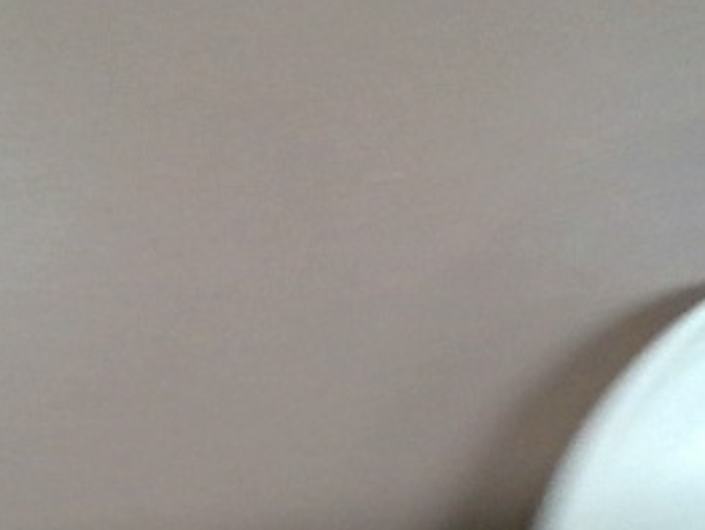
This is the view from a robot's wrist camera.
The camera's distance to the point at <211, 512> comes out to 230 mm.
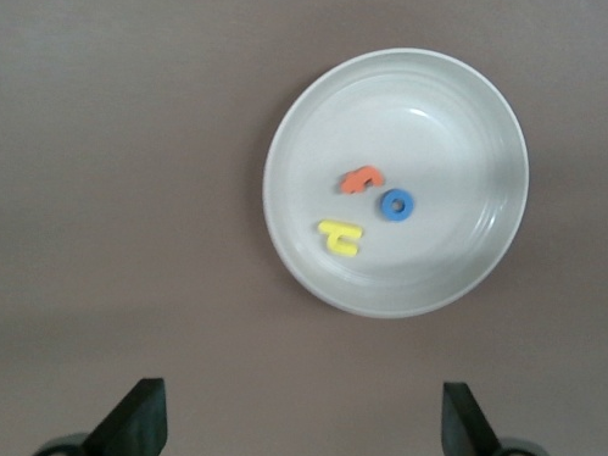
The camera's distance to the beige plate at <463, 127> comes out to 349 mm.
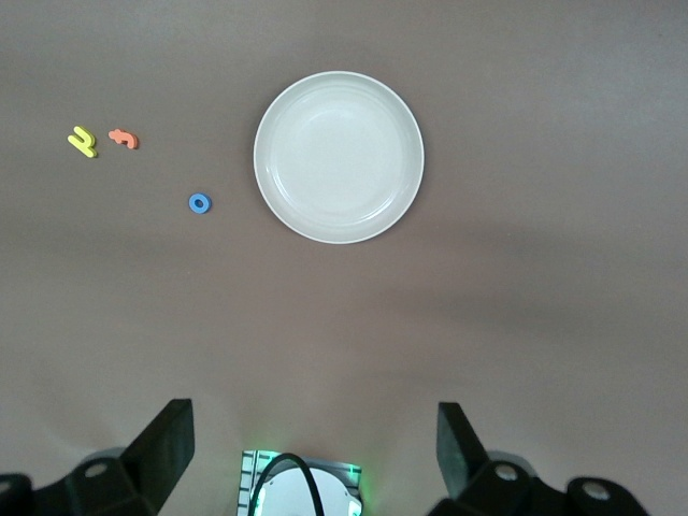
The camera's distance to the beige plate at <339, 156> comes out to 503 mm.
